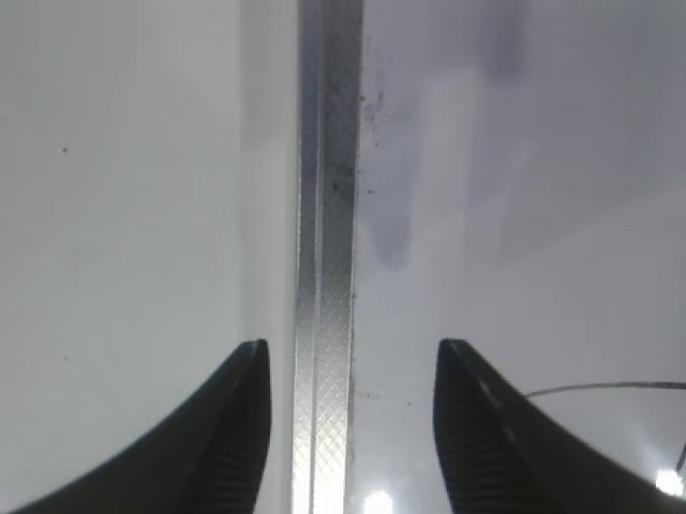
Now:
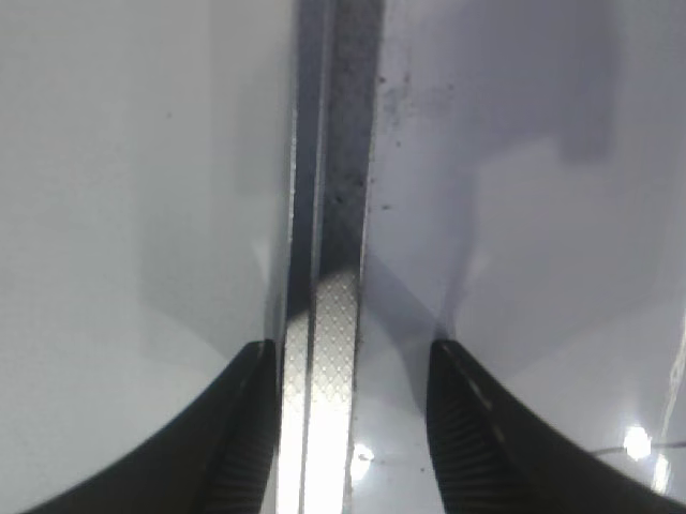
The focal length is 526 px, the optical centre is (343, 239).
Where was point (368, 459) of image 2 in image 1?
[365, 394]
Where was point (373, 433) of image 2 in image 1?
[368, 371]
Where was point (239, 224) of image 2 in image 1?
[262, 208]
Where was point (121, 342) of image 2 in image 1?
[176, 300]
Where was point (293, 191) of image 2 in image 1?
[301, 181]
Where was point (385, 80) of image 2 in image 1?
[365, 98]
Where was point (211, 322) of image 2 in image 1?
[243, 284]
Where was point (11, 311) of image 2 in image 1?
[96, 276]
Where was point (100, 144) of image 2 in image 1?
[164, 151]
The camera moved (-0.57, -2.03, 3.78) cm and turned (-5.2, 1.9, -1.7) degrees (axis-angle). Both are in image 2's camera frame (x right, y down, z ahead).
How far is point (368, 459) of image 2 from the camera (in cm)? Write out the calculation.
In image 1: (365, 394)
Lens distortion: small
Without the rotation = (365, 394) rotated by (5.2, -1.9, 1.7) degrees = (343, 344)
Shift in y = 344 - 459 = -115 px
Pixels from centre = 344 - 239 = 105 px
Depth = (focal length × move down - pixels from centre × move ahead) / shift = (526 × (-2.03) - 105 × 3.78) / (-115) = (-1067.78 - 396.9) / (-115) = -1464.68 / (-115) = 12.7 cm
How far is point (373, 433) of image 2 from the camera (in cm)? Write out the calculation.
In image 1: (368, 371)
Lens distortion: small
Without the rotation = (368, 371) rotated by (5.2, -1.9, 1.7) degrees = (347, 322)
Shift in y = 322 - 433 = -111 px
Pixels from centre = 322 - 239 = 83 px
Depth = (focal length × move down - pixels from centre × move ahead) / shift = (526 × (-2.03) - 83 × 3.78) / (-111) = (-1067.78 - 313.74) / (-111) = -1381.52 / (-111) = 12.4 cm
